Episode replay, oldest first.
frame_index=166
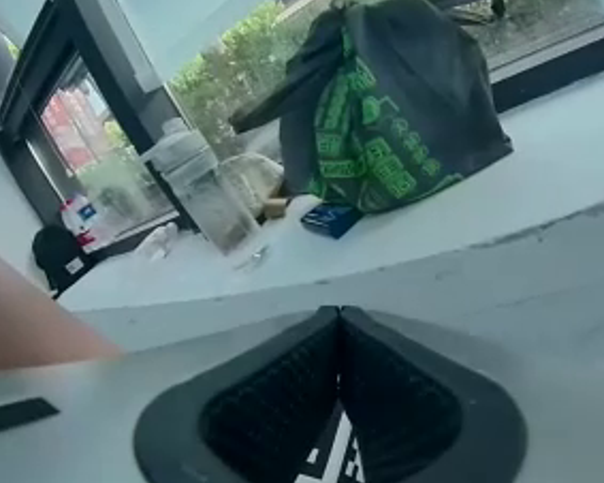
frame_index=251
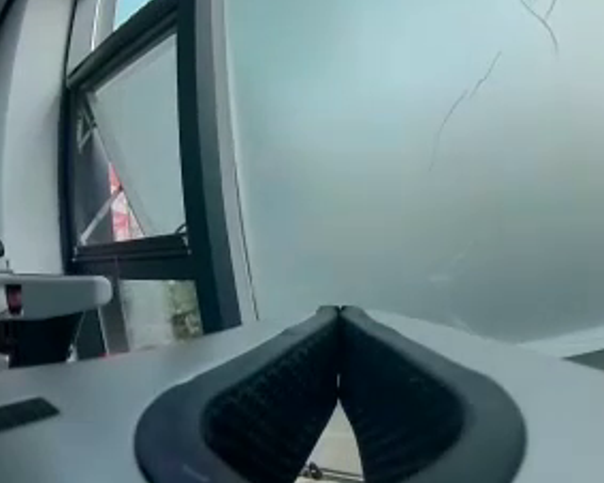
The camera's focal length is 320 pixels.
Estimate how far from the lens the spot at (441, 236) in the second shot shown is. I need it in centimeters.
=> 62.3 centimeters.
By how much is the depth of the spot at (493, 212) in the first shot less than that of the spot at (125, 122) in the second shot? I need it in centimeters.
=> 88.0 centimeters.
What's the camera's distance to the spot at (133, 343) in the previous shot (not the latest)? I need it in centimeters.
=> 78.2 centimeters.
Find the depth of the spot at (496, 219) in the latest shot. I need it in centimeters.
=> 56.3 centimeters.
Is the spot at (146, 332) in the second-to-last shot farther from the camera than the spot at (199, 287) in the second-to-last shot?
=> Yep.
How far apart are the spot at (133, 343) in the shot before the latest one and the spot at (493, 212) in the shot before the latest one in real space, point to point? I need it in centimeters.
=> 82.4 centimeters.
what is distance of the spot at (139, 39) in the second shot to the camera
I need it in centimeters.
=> 99.1 centimeters.
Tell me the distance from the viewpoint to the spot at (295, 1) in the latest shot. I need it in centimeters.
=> 69.9 centimeters.
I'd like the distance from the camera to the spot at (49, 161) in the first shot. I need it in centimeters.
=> 118.2 centimeters.
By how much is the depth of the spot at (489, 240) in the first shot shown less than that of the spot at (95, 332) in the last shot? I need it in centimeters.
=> 105.5 centimeters.
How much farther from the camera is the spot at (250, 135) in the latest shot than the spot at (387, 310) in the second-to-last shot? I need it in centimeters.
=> 45.3 centimeters.
